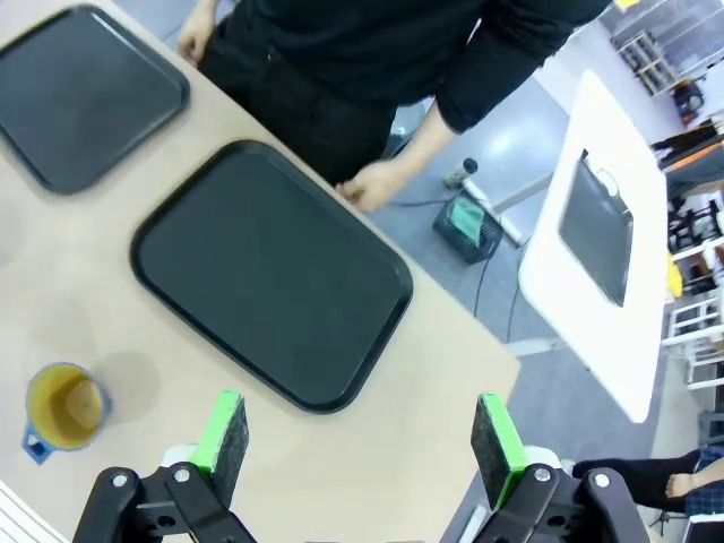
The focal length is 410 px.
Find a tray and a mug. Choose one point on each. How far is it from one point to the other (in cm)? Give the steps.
Tray: at (250, 253), depth ≈ 51.0 cm
Mug: at (66, 402), depth ≈ 35.4 cm
Gap in the image plane ≈ 25.1 cm
Depth gap = 51.0 - 35.4 = 15.6 cm
Distance = √(gap in the image plane² + depth gap²) = √(25.1² + 15.6²) = 29.6 cm
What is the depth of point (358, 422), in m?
0.52
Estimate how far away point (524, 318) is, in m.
1.95
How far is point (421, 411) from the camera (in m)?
0.56
